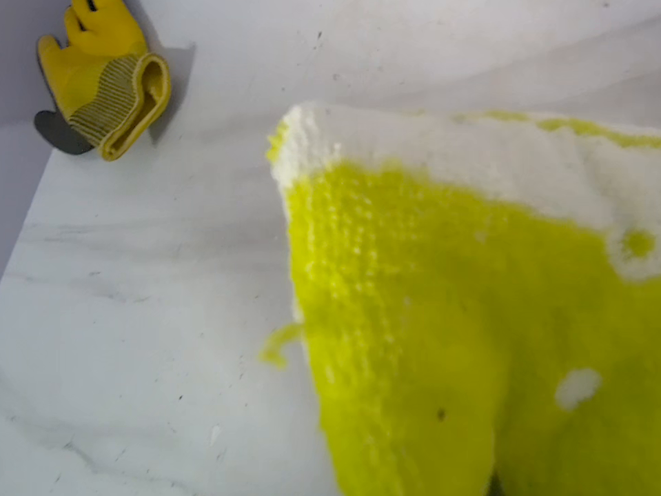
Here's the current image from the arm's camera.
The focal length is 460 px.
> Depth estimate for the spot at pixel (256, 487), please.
It's 0.231 meters away.
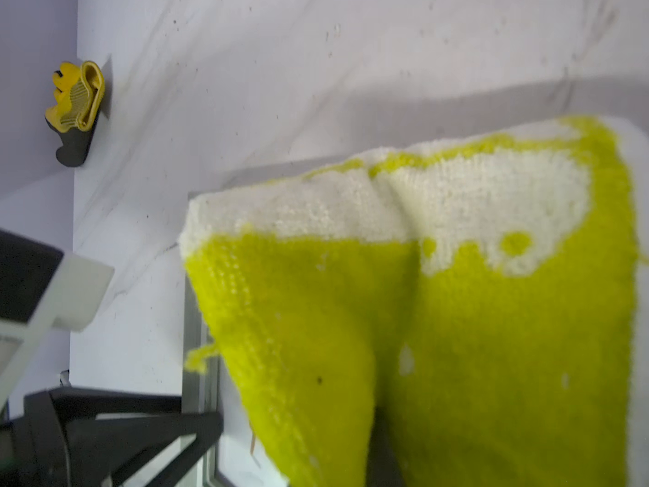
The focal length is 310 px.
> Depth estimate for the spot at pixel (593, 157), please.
It's 0.066 meters away.
